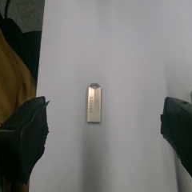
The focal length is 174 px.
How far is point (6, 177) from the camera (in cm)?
6.8
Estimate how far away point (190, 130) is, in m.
0.07
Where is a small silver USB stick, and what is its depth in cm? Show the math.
Pixel: (94, 103)
Edges: (94, 83), (94, 121)
Apparent size = 121 − 83 = 38 px
True size ≈ 3.8 cm
Distance from the camera = focal length × true size ÷ apparent size = 174 × 3.8 ÷ 38 = 17.4 cm
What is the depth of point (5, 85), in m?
0.19
